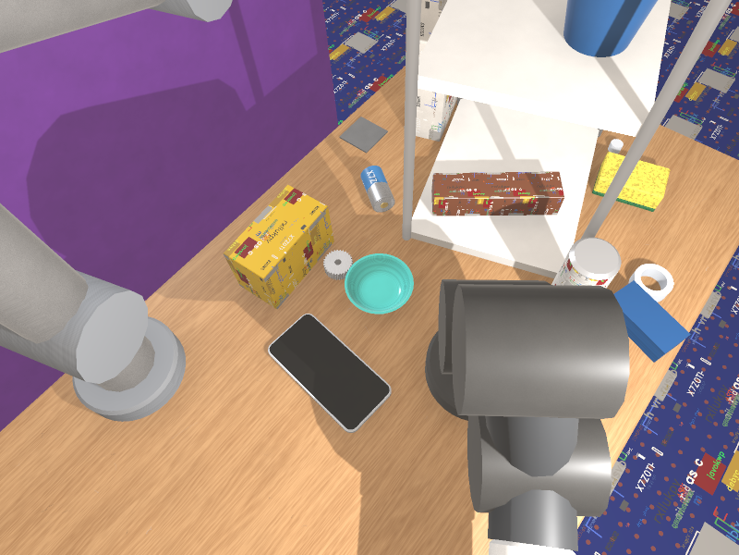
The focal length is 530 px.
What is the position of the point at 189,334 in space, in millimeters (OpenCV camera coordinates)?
(-231, 73, 683)

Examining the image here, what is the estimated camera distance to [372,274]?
0.71 m

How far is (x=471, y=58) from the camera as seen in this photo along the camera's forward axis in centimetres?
51.0

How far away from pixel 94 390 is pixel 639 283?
0.67 metres

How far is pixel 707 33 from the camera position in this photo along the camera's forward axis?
1.228 ft

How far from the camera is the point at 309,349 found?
0.66m

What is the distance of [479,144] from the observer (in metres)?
0.80

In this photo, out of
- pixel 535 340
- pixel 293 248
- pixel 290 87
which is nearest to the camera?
pixel 535 340

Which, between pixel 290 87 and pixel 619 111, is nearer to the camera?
pixel 619 111

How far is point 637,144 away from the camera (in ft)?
1.55

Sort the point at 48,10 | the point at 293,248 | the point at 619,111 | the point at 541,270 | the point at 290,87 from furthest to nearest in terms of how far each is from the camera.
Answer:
the point at 290,87, the point at 541,270, the point at 293,248, the point at 619,111, the point at 48,10

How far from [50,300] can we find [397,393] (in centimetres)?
37.4

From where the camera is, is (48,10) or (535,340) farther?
(48,10)

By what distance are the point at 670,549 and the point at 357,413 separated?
112.5cm

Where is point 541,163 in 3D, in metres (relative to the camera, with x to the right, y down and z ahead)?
(0.252, -0.167, 0.778)

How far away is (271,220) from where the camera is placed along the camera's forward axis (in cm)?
66.4

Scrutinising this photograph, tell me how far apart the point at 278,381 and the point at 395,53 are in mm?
1923

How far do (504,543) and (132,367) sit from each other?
1.379ft

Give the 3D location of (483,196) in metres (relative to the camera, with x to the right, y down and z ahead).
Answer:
(0.151, -0.107, 0.703)

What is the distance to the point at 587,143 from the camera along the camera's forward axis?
0.79 meters

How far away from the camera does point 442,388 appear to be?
59.8cm

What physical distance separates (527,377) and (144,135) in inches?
34.24
